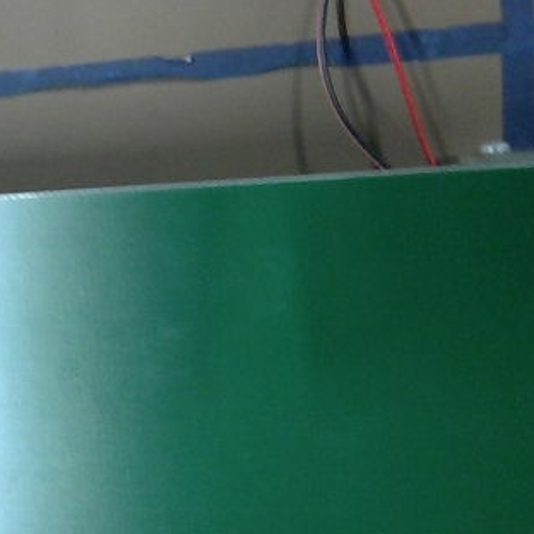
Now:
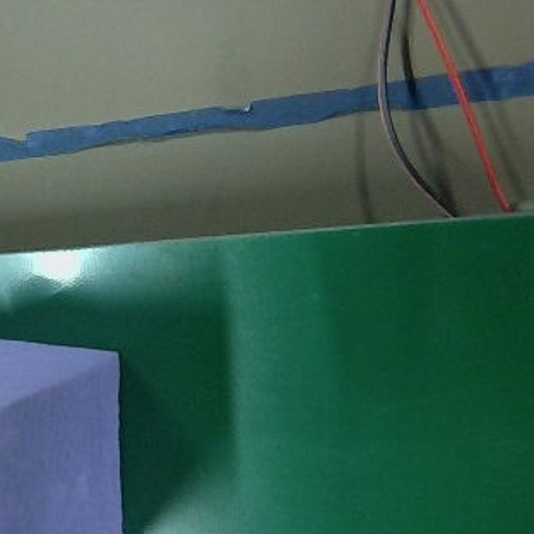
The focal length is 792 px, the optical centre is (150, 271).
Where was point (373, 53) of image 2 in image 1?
[311, 10]
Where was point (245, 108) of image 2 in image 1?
[186, 59]
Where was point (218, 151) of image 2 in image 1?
[156, 100]
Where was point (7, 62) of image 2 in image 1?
out of view
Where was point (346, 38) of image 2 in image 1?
out of view
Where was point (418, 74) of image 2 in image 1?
[351, 32]
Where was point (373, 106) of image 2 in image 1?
[311, 62]
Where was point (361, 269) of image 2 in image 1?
[306, 219]
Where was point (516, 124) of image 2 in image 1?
[439, 84]
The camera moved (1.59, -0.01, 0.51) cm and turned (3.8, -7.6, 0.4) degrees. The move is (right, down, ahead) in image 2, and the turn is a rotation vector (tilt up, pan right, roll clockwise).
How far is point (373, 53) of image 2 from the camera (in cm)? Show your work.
Same point in image 1: (311, 10)
Lens distortion: small
Corrected for the turn = (311, 10) rotated by (-3.8, 7.6, -0.4) degrees = (418, 57)
Disparity in x = 418 − 373 = 45 px
Pixels from centre = 418 − 150 = 268 px
Depth = (focal length × move right − pixels from centre × move ahead) ÷ disparity = (792 × 1.59 − 268 × 0.51) ÷ 45 = (1259.28 − 136.68) ÷ 45 = 1122.6 ÷ 45 = 24.9 cm
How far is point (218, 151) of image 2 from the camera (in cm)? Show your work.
Same point in image 1: (156, 100)
Lens distortion: small
Corrected for the turn = (156, 100) rotated by (-3.8, 7.6, -0.4) degrees = (260, 153)
Disparity in x = 260 − 218 = 42 px
Pixels from centre = 260 − 150 = 110 px
Depth = (focal length × move right − pixels from centre × move ahead) ÷ disparity = (792 × 1.59 − 110 × 0.51) ÷ 42 = (1259.28 − 56.1) ÷ 42 = 1203.18 ÷ 42 = 28.6 cm
